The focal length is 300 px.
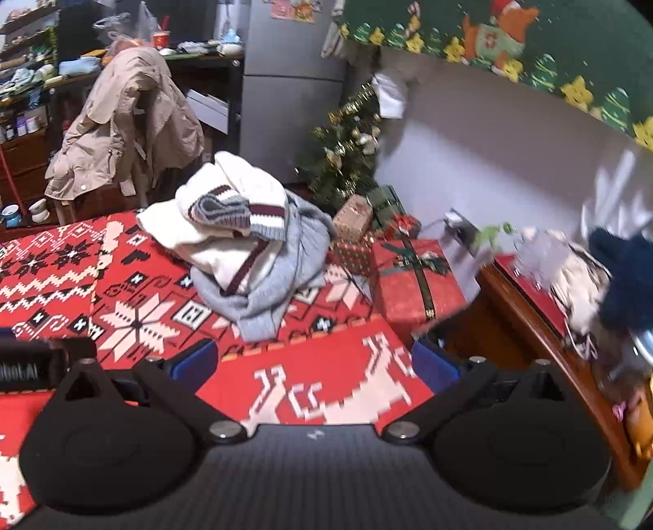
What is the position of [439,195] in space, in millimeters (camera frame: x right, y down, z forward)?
(454, -270, 1025)

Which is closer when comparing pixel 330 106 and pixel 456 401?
pixel 456 401

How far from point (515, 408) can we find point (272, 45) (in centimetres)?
147.2

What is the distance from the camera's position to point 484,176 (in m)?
0.810

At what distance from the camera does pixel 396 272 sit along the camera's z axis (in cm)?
84.6

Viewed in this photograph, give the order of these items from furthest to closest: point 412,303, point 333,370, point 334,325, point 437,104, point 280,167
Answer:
1. point 280,167
2. point 437,104
3. point 412,303
4. point 334,325
5. point 333,370

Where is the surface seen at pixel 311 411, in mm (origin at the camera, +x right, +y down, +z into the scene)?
(-3, 121, 238)

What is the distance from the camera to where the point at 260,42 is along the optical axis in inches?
41.46

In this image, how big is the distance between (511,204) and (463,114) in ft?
1.107

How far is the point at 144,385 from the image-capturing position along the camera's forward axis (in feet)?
0.227

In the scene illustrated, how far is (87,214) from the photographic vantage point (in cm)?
120.9

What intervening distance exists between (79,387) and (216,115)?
4.956ft

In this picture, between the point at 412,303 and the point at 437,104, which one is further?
the point at 437,104

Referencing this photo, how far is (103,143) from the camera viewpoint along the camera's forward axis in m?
0.703

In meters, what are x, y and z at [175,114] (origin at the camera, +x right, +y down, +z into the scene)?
(-0.459, -0.509, 0.830)

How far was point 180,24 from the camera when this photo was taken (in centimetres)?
113.7

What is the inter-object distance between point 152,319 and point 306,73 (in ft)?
4.446

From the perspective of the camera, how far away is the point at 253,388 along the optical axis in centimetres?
24.7

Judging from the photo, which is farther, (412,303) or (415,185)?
(415,185)

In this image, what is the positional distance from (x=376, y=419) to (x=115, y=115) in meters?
0.926

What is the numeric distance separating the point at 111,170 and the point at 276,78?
86.2 cm

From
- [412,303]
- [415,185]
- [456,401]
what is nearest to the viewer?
[456,401]

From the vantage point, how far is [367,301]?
13.59 inches
